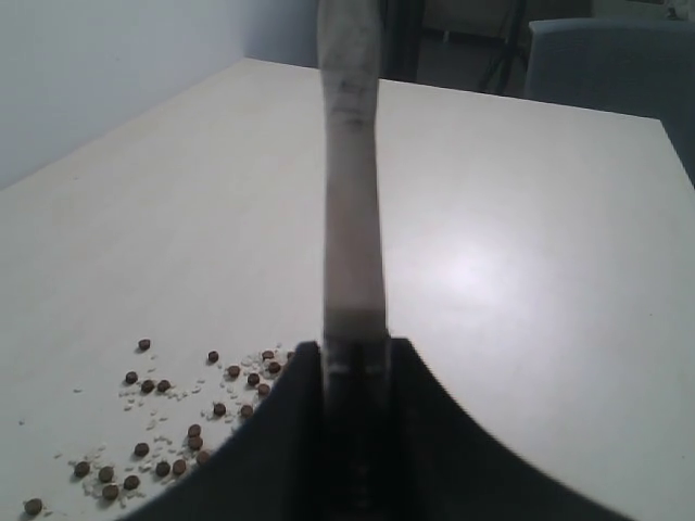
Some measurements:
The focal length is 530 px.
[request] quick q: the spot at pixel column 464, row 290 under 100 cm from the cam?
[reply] Yes.
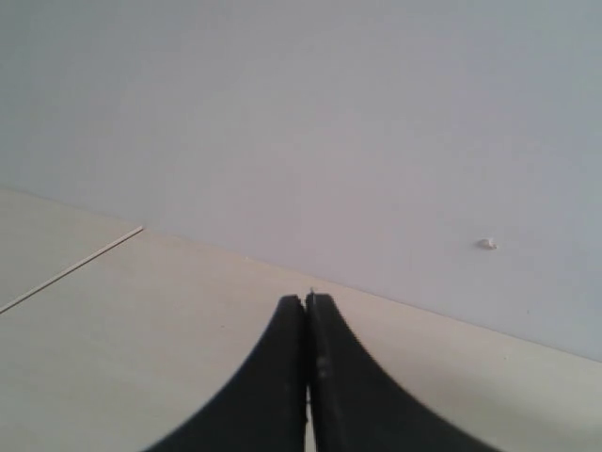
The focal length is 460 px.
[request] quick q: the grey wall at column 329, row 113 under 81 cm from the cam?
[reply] Yes.
